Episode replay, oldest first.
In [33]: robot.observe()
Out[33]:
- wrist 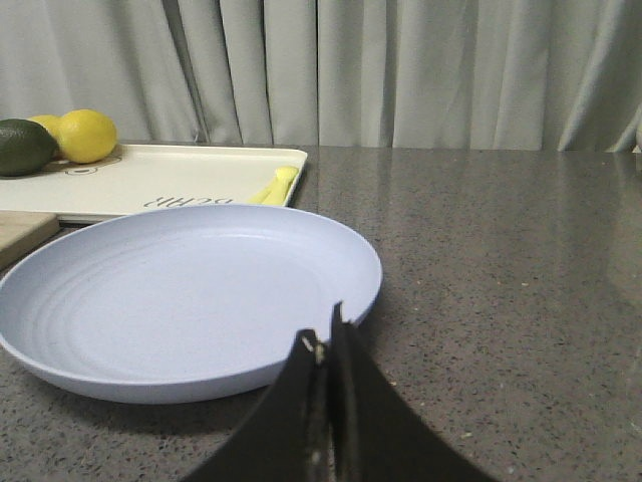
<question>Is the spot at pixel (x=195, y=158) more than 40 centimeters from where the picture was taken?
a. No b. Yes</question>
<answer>b. Yes</answer>
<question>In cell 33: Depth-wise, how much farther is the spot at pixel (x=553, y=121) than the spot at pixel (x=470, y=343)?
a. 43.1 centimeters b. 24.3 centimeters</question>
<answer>a. 43.1 centimeters</answer>
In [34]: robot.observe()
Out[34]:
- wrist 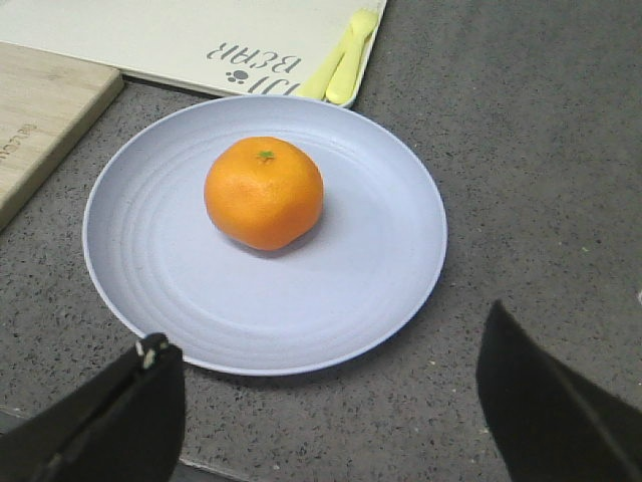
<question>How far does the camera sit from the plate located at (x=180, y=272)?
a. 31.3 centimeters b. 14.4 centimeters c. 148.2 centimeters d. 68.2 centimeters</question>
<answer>a. 31.3 centimeters</answer>
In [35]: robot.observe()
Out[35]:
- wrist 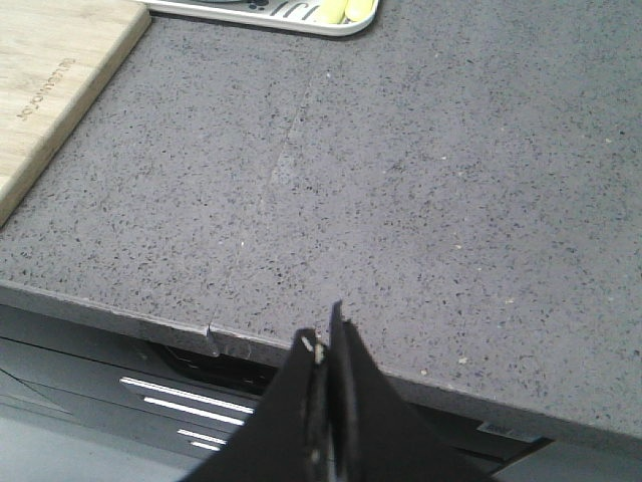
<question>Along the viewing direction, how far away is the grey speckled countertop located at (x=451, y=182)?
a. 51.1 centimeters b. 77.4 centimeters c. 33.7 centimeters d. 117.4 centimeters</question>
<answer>c. 33.7 centimeters</answer>
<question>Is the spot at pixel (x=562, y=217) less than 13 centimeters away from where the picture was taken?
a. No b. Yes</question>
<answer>a. No</answer>
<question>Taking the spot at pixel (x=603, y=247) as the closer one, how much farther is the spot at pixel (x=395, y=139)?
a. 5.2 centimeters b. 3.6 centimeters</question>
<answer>a. 5.2 centimeters</answer>
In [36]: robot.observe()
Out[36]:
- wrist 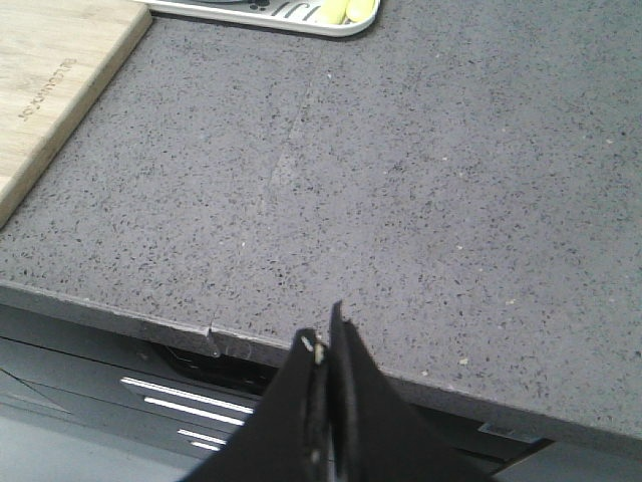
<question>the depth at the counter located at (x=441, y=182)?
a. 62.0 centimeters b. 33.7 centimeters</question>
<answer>b. 33.7 centimeters</answer>
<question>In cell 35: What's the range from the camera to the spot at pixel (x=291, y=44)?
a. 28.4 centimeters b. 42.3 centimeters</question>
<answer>b. 42.3 centimeters</answer>
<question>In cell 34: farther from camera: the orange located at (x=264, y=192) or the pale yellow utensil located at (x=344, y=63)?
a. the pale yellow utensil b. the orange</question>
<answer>a. the pale yellow utensil</answer>
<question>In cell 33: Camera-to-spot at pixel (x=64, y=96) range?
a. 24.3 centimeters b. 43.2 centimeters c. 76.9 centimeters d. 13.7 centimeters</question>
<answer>c. 76.9 centimeters</answer>
